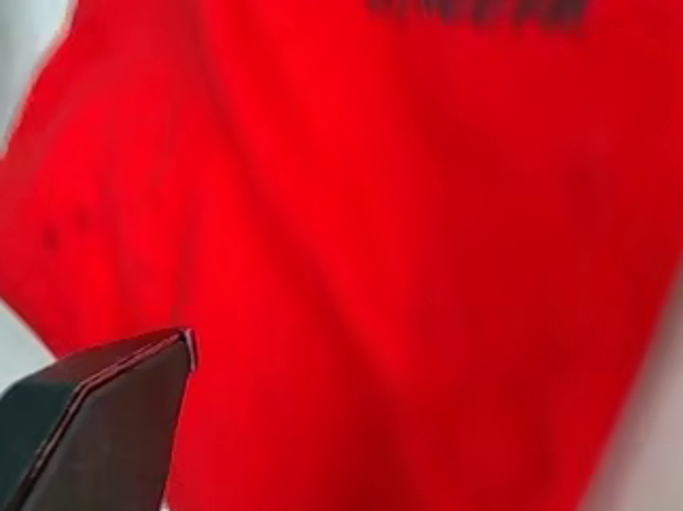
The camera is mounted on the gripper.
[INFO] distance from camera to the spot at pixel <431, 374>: 124 mm
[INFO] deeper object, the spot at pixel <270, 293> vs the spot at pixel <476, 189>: The spot at pixel <270, 293>
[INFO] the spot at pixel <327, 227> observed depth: 150 mm
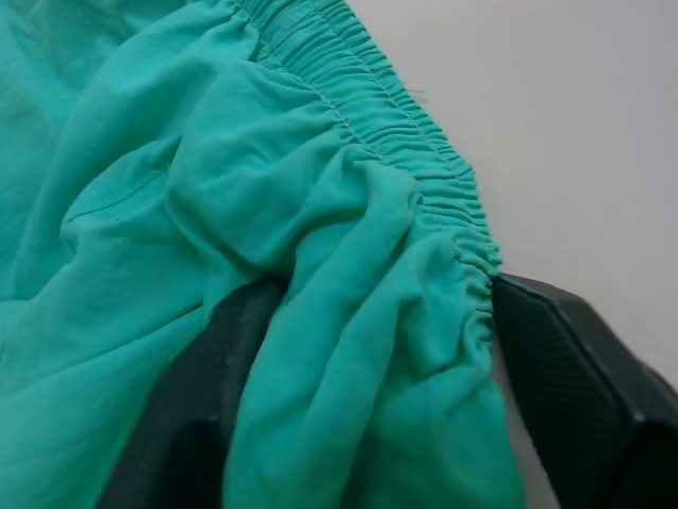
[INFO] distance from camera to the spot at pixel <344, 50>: 103 mm
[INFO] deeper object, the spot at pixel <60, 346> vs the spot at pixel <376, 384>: The spot at pixel <60, 346>
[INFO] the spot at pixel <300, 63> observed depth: 103 mm
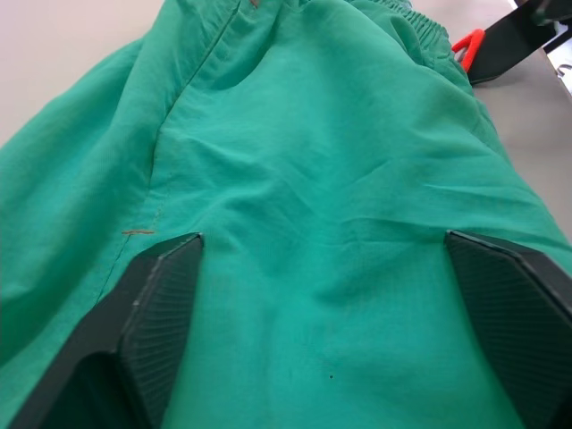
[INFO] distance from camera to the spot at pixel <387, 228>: 104 mm
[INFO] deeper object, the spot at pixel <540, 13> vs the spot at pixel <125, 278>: The spot at pixel <540, 13>
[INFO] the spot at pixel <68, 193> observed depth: 95 mm
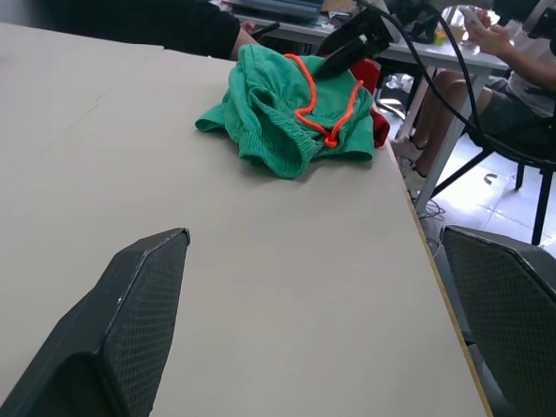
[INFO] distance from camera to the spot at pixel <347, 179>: 403 mm
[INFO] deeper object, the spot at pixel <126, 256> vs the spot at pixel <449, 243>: The spot at pixel <449, 243>
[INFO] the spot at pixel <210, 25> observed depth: 964 mm
